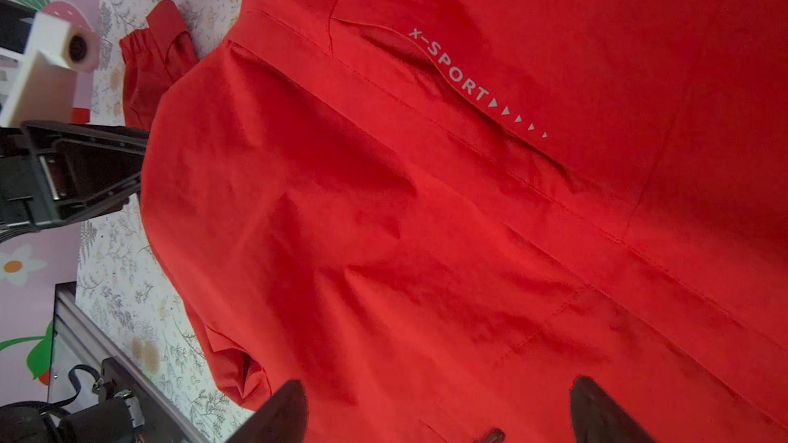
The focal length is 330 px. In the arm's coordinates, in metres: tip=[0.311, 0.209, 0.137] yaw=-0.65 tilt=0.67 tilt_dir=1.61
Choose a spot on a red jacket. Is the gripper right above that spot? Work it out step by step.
Red jacket: pixel (518, 159)
Going straight down, the gripper lands at: (518, 319)
Gap right in the image ≈ 0.001 m
Gap up in the image ≈ 0.084 m
Image right, in the arm's axes = (cos(yaw), sin(yaw)) = (cos(-0.65), sin(-0.65)) = (0.796, -0.605)
Image up, in the arm's axes = (-sin(yaw), cos(yaw)) = (0.605, 0.796)
Move = gap right × image right + gap up × image up = 0.001 × (0.796, -0.605) + 0.084 × (0.605, 0.796) = (0.052, 0.066) m
Target = tip + move = (0.311, 0.209) + (0.052, 0.066) = (0.363, 0.275) m
Distance to move = √(0.052² + 0.066²) = 0.084 m
Lined up (within 0.02 m)? 0.084 ≥ 0.02, so no
